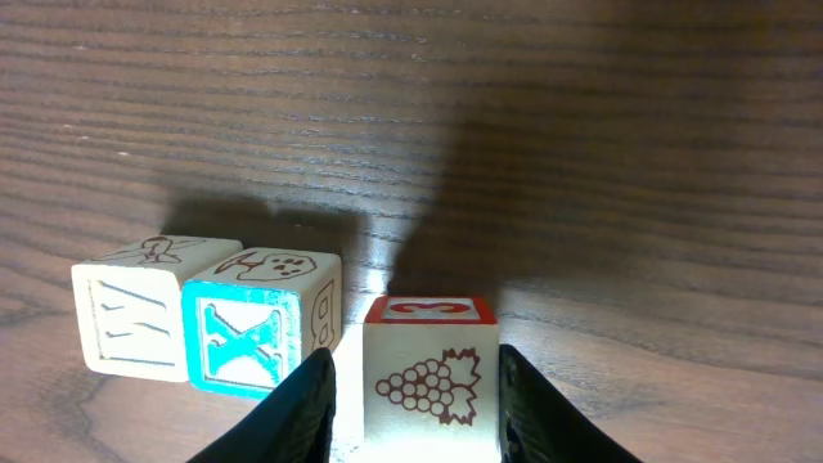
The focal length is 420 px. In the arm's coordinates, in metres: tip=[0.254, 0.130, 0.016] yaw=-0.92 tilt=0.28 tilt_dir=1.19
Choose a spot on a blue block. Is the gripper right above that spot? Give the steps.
Blue block: pixel (241, 319)
Where the gripper would land: (406, 382)
Offset right in the image ≈ -0.039 m
Offset up in the image ≈ 0.013 m
Image right, in the arm's axes = (cos(yaw), sin(yaw)) = (cos(-0.92), sin(-0.92)) = (0.606, -0.796)
Image up, in the arm's axes = (-sin(yaw), cos(yaw)) = (0.796, 0.606)
Move = offset right × image right + offset up × image up = -0.039 × (0.606, -0.796) + 0.013 × (0.796, 0.606) = (-0.013, 0.039) m
New position = tip + move = (0.254, 0.130) + (-0.013, 0.039) = (0.241, 0.169) m
Distance to move = √((-0.013)² + 0.039²) = 0.041 m
Lined up (within 0.02 m)? 0.041 ≥ 0.02, so no
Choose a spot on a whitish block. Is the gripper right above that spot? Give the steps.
Whitish block: pixel (126, 282)
Where the gripper would land: (406, 382)
Offset right in the image ≈ -0.069 m
Offset up in the image ≈ 0.021 m
Image right, in the arm's axes = (cos(yaw), sin(yaw)) = (cos(-0.92), sin(-0.92)) = (0.606, -0.796)
Image up, in the arm's axes = (-sin(yaw), cos(yaw)) = (0.796, 0.606)
Move = offset right × image right + offset up × image up = -0.069 × (0.606, -0.796) + 0.021 × (0.796, 0.606) = (-0.025, 0.068) m
New position = tip + move = (0.254, 0.130) + (-0.025, 0.068) = (0.229, 0.198) m
Distance to move = √((-0.025)² + 0.068²) = 0.072 m
Lined up (within 0.02 m)? 0.072 ≥ 0.02, so no
